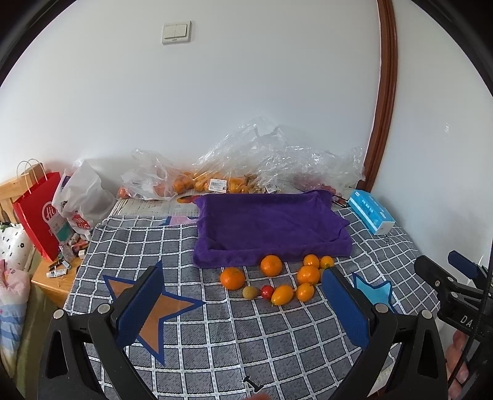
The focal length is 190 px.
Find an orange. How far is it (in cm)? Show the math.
Location: (271, 266)
Edge pixels: (263, 258), (279, 273)
Apparent span = √((279 − 263)² + (273 − 258)²) = 22 px
True span ≈ 4.0 cm
Depth = focal length × true span ÷ apparent span = 190 × 4.0 ÷ 22 = 34.5 cm
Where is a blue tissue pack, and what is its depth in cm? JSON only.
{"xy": [372, 213], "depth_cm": 46.0}
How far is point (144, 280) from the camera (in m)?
0.085
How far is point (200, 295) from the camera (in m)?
0.293
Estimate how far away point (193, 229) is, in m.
0.423
